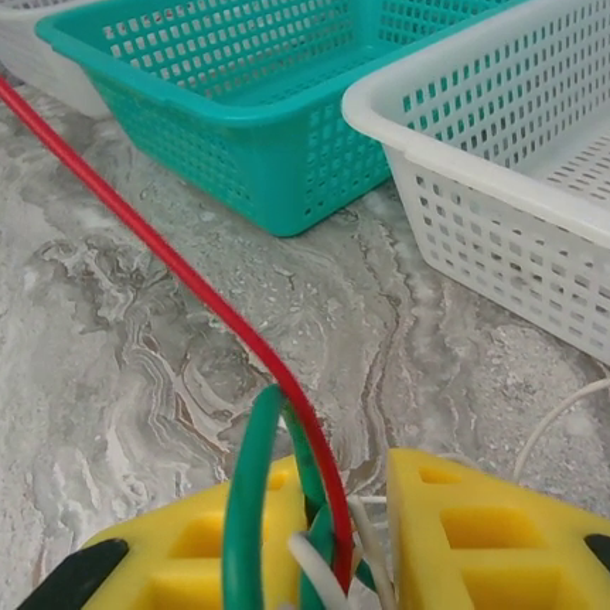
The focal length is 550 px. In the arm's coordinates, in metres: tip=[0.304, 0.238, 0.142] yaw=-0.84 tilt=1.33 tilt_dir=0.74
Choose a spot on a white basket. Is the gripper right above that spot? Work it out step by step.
White basket: at (531, 228)
Where the gripper would land: below the image
Error right in the image ≈ 0.070 m
Error up in the image ≈ 0.132 m
Image right, in the arm's axes = (cos(yaw), sin(yaw)) = (cos(-0.84), sin(-0.84)) = (0.667, -0.745)
Image up, in the arm's axes = (-sin(yaw), cos(yaw)) = (0.745, 0.667)
Move = error right · image right + error up · image up = 0.070 · (0.667, -0.745) + 0.132 · (0.745, 0.667) = (0.145, 0.036) m
New position = tip + move = (0.304, 0.238) + (0.145, 0.036) = (0.449, 0.274) m
Length of the move = √(0.145² + 0.036²) = 0.149 m
Lined up (within 0.02 m)? 0.149 ≥ 0.02, so no
